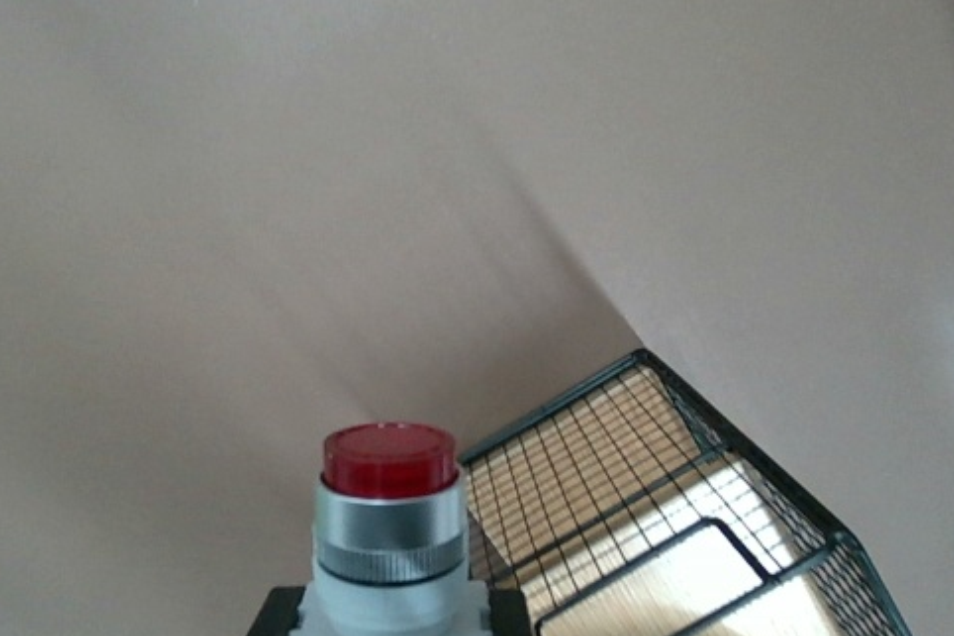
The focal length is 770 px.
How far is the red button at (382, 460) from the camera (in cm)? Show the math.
Real size ≈ 2.3 cm
Edge pixels: (325, 460), (454, 460)
Size in pixels = 454 − 325 = 129 px
Depth = focal length × real size ÷ size in pixels = 770 × 2.3 ÷ 129 = 13.7 cm
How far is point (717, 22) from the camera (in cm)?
45.7
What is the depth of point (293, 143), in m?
0.466
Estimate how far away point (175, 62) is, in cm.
44.9
